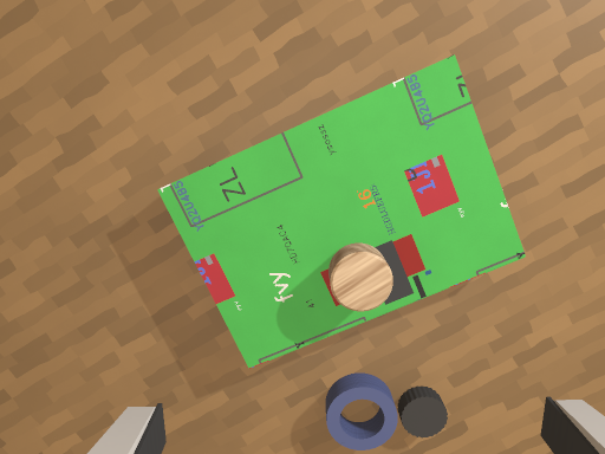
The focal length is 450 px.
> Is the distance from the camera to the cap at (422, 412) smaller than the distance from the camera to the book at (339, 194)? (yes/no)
No
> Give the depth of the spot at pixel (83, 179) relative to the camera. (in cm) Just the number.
30.7
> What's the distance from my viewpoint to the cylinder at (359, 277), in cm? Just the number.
26.5
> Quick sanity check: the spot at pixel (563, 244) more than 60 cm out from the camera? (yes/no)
No
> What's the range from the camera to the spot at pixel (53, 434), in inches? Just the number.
13.7
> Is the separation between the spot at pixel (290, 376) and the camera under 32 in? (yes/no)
Yes
